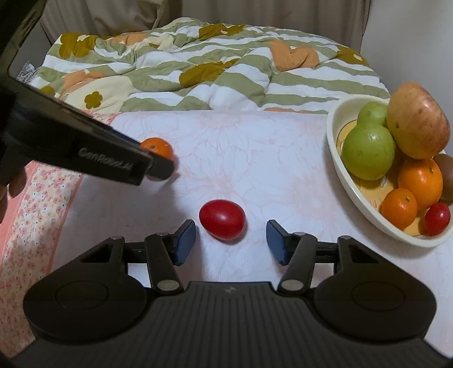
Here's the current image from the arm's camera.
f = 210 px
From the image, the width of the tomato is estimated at 3.8cm.
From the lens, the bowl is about 16.3cm away.
